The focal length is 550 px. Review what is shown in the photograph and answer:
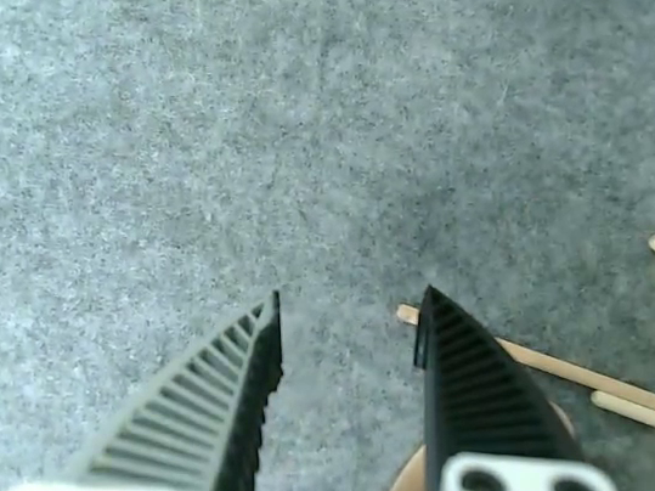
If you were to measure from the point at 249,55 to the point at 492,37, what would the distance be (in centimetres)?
8.6

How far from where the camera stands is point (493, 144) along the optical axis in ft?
0.631

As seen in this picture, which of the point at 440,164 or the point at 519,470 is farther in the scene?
the point at 440,164

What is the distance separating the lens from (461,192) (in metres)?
0.193

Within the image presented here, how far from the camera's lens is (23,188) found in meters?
0.209

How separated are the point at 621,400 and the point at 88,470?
17.6 cm

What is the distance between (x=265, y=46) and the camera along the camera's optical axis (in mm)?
198

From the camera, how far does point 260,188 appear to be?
19.9 cm

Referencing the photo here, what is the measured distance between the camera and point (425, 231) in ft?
0.638

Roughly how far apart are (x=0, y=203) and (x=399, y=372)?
0.161m

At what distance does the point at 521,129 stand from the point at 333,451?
0.133 m

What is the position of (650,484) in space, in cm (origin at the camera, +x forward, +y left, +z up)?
(19.0, -11.4, -8.4)

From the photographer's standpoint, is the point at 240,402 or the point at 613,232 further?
the point at 613,232

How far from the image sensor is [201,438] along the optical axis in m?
0.089

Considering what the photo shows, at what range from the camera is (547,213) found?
0.629ft

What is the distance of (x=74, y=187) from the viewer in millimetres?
207

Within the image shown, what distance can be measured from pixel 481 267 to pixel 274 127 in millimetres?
90

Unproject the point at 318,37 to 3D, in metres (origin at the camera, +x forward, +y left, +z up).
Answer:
(0.196, 0.003, 0.074)

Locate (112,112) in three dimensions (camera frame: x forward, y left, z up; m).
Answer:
(0.206, 0.079, 0.049)

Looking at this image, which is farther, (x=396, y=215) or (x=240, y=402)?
(x=396, y=215)

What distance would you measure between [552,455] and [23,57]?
21.8 cm
